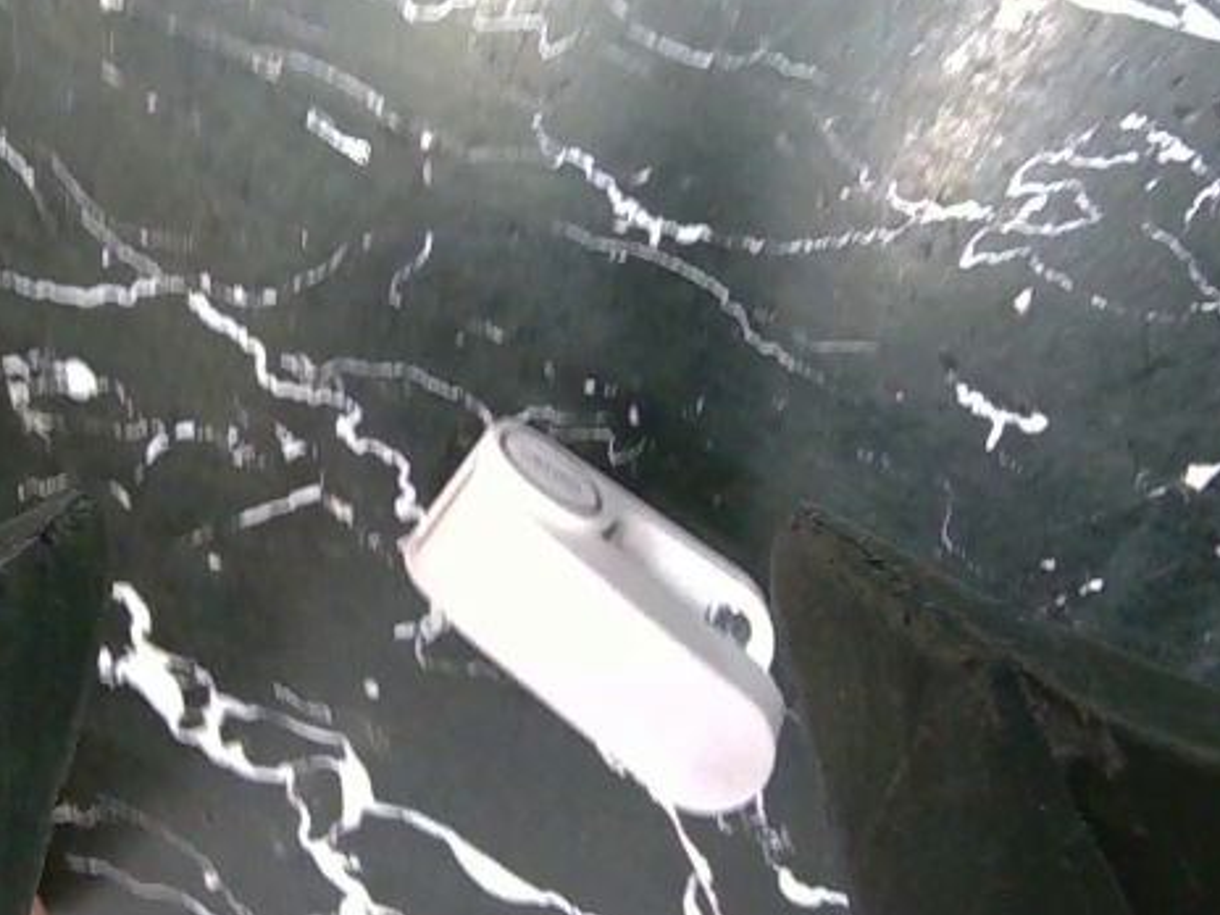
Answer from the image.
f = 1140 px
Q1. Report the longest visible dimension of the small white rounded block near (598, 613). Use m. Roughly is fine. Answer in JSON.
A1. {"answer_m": 0.06}

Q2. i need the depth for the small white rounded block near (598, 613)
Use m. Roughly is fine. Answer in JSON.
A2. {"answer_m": 0.17}

